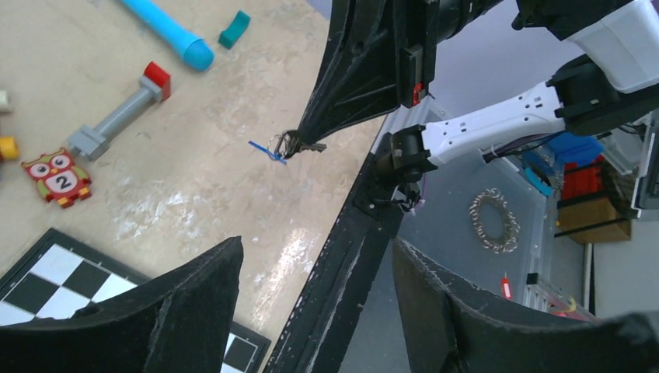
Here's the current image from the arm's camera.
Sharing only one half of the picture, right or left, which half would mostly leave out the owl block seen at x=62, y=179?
right
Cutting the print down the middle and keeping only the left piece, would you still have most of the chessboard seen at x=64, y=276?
yes
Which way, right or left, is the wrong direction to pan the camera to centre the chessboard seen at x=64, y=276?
right
